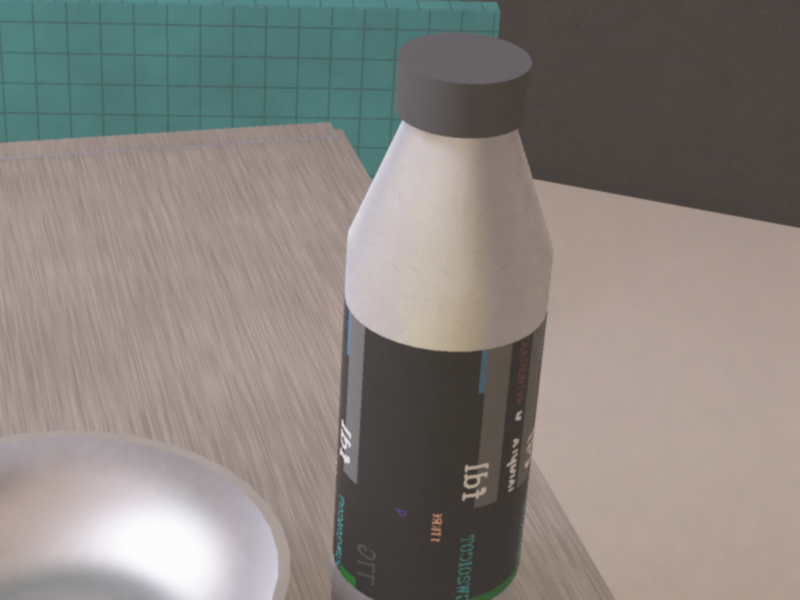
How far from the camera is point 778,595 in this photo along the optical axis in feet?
8.62

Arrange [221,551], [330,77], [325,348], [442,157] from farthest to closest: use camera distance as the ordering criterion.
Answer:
[330,77] > [325,348] > [221,551] > [442,157]

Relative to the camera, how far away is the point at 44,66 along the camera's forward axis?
128.0cm

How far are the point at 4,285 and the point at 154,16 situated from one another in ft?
2.27

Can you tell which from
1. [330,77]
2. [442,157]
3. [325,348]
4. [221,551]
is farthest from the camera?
[330,77]

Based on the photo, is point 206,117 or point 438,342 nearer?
point 438,342

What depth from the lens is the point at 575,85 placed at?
12.070ft

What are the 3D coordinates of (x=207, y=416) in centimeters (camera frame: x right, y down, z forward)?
(-5.9, 3.6, 54.4)

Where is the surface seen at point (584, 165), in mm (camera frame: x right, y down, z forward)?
(389, -284, 3757)

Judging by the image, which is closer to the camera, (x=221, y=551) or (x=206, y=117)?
(x=221, y=551)

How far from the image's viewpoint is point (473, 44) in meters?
0.41

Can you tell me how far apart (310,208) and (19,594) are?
244 millimetres

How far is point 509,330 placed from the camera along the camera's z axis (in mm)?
411

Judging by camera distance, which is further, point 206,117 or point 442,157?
point 206,117

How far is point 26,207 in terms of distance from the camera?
2.154ft

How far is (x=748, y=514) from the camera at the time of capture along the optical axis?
2.80 metres

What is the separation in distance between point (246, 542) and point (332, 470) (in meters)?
0.07

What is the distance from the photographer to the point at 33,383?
1.819 ft

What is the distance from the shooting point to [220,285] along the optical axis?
0.61m

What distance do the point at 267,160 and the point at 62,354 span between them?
0.528 ft

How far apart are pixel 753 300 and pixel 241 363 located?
2920 millimetres

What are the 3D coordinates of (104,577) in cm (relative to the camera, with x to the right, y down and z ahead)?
(-7.8, 7.3, 46.9)

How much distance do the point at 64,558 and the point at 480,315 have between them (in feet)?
0.47
